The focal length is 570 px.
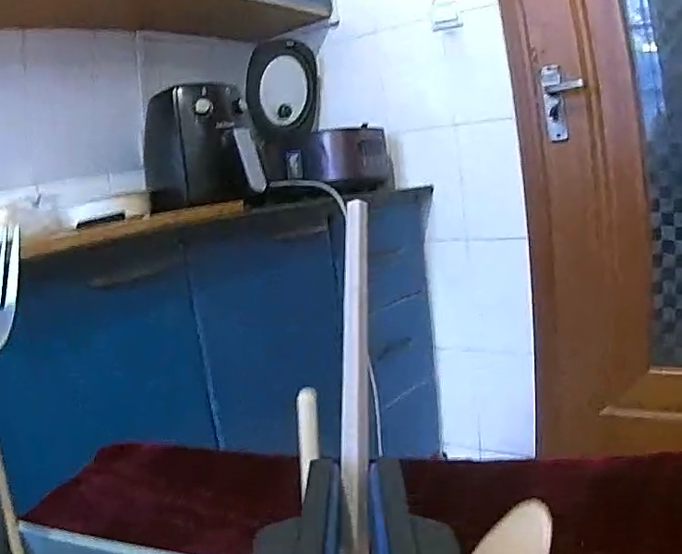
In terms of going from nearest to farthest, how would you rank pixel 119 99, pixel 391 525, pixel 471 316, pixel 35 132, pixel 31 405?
pixel 391 525
pixel 31 405
pixel 35 132
pixel 119 99
pixel 471 316

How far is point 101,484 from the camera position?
427 mm

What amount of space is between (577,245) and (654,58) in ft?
1.576

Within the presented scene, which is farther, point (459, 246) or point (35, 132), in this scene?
point (459, 246)

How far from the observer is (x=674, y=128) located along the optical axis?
106.5 centimetres

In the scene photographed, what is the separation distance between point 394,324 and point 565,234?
46.8cm

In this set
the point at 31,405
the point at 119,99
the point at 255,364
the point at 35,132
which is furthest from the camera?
the point at 119,99

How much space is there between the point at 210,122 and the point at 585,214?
2.810 ft

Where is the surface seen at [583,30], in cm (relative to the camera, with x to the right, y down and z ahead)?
(54.8, -57.8, 112.7)

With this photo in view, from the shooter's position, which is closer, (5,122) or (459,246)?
(5,122)

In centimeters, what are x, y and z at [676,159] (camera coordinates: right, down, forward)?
(73.3, -27.6, 107.6)

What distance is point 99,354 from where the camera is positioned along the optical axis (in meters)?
0.747

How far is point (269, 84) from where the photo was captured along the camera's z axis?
56.99 inches

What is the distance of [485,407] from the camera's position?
1.497m

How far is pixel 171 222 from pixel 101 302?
161 millimetres

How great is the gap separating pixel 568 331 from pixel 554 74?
2.022 ft

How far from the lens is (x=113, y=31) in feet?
4.189

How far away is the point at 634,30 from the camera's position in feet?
3.487

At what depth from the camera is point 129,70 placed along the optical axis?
132.3 centimetres

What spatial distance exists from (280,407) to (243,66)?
1070mm

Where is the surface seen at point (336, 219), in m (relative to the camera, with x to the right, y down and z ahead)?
(-0.010, -0.121, 1.187)

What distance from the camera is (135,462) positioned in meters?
0.463

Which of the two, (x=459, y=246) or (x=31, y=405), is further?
(x=459, y=246)
